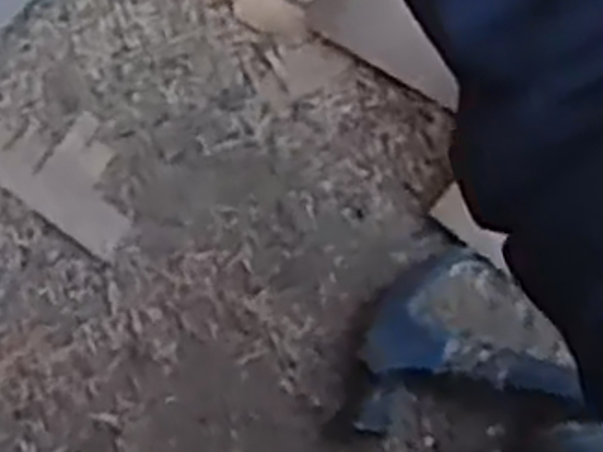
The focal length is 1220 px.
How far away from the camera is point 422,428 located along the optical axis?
0.73m

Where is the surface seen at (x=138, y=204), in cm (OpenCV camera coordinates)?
(-10.1, -1.3, 75.2)

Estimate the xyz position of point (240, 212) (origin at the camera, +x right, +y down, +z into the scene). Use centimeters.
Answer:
(-3.8, -0.9, 75.2)

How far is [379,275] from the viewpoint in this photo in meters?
0.74

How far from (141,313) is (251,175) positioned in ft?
0.36

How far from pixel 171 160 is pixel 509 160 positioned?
0.43 m

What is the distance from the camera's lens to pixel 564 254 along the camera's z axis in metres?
0.33

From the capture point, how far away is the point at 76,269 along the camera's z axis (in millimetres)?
750

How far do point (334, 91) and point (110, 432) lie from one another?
0.25 m

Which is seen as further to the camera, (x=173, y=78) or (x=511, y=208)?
(x=173, y=78)

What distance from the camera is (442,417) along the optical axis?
2.414 feet

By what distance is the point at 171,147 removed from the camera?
754 mm

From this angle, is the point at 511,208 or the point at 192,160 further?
the point at 192,160

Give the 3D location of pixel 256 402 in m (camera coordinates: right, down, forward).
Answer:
(-0.027, 0.107, 0.737)

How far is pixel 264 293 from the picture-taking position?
74.5 cm

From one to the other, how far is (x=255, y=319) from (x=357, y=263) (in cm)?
7.0

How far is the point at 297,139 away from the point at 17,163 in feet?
0.58

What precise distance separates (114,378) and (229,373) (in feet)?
0.23

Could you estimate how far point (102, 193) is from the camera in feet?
2.47

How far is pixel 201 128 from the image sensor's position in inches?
29.75
